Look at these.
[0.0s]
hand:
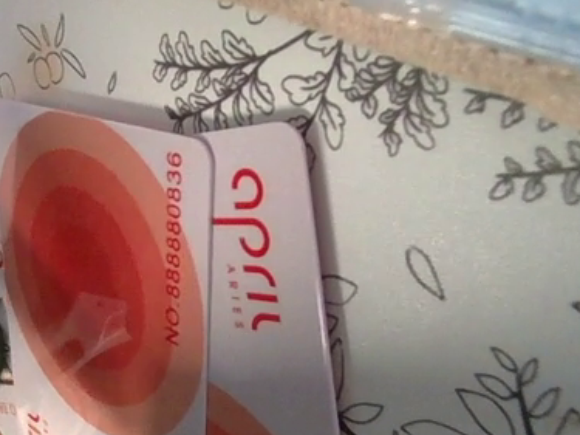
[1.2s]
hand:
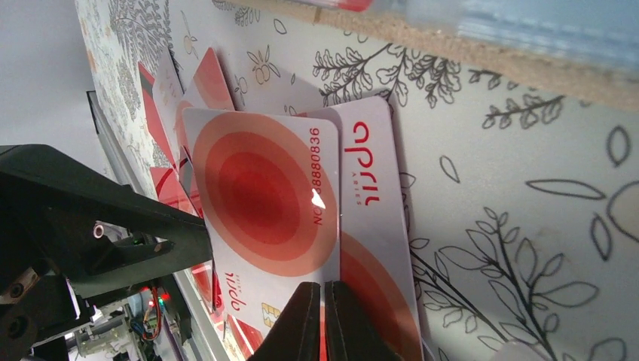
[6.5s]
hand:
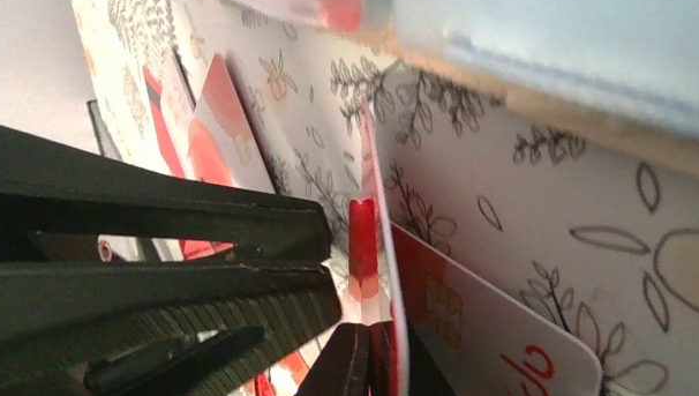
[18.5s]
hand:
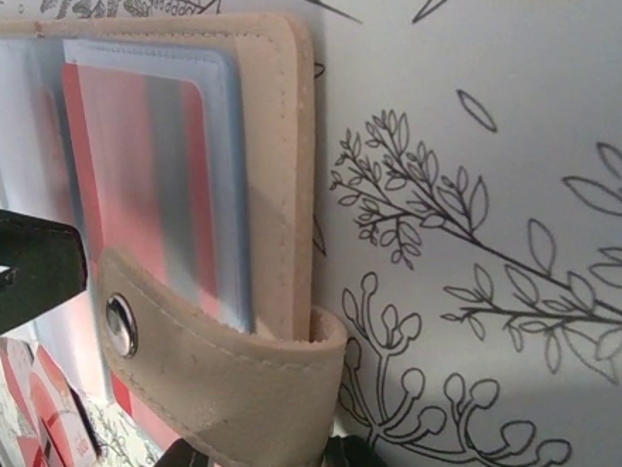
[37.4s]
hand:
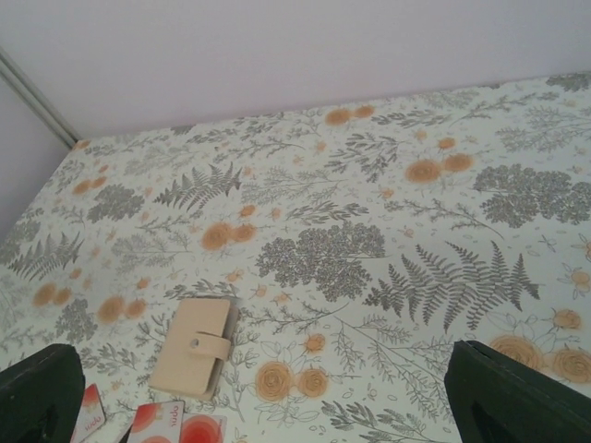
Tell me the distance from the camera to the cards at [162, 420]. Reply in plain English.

The cards at [162, 420] appear at a camera distance of 39.4 cm.

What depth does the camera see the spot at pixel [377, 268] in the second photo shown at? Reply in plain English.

The camera depth at the spot at pixel [377, 268] in the second photo shown is 8.0 cm.

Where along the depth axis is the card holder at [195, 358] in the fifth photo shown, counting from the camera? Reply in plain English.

The depth of the card holder at [195, 358] in the fifth photo shown is 41.2 cm.

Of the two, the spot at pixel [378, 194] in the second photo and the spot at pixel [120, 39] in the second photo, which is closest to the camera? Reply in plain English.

Between the spot at pixel [378, 194] in the second photo and the spot at pixel [120, 39] in the second photo, the lens is nearest to the spot at pixel [378, 194] in the second photo.

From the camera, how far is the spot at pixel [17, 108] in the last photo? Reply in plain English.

The depth of the spot at pixel [17, 108] in the last photo is 76.2 cm.

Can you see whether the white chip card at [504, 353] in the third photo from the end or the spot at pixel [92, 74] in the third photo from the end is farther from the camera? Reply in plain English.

Of the white chip card at [504, 353] in the third photo from the end and the spot at pixel [92, 74] in the third photo from the end, the more remote from the camera is the spot at pixel [92, 74] in the third photo from the end.

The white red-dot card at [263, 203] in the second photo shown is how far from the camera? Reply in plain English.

The depth of the white red-dot card at [263, 203] in the second photo shown is 10.0 cm.

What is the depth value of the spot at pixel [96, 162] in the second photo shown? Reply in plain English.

The spot at pixel [96, 162] in the second photo shown appears at a camera distance of 58.2 cm.

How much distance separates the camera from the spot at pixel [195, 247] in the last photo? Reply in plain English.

Along the camera's viewing axis, the spot at pixel [195, 247] in the last photo is 53.6 cm out.

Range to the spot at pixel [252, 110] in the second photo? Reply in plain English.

The spot at pixel [252, 110] in the second photo has a depth from the camera of 11.3 cm.

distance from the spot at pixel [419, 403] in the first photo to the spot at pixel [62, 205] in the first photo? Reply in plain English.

The distance of the spot at pixel [419, 403] in the first photo from the spot at pixel [62, 205] in the first photo is about 6.3 cm.

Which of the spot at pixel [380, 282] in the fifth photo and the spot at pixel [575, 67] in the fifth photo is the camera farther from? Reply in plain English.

For the spot at pixel [380, 282] in the fifth photo versus the spot at pixel [575, 67] in the fifth photo, the deeper object is the spot at pixel [575, 67] in the fifth photo.

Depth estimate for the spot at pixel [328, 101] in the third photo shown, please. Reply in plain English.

From the lens, the spot at pixel [328, 101] in the third photo shown is about 10.0 cm away.

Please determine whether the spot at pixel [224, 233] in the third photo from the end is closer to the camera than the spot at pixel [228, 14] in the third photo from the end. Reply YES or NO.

YES

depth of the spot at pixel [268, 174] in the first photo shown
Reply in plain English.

Along the camera's viewing axis, the spot at pixel [268, 174] in the first photo shown is 7.7 cm out.

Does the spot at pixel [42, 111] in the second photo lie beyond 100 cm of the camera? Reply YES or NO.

NO

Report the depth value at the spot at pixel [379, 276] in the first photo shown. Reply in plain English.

Judging by eye, the spot at pixel [379, 276] in the first photo shown is 7.2 cm from the camera.

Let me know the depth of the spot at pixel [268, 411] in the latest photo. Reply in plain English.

Measured from the camera, the spot at pixel [268, 411] in the latest photo is 37.5 cm away.

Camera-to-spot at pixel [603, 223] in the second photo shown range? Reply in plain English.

The estimated depth of the spot at pixel [603, 223] in the second photo shown from the camera is 4.4 cm.

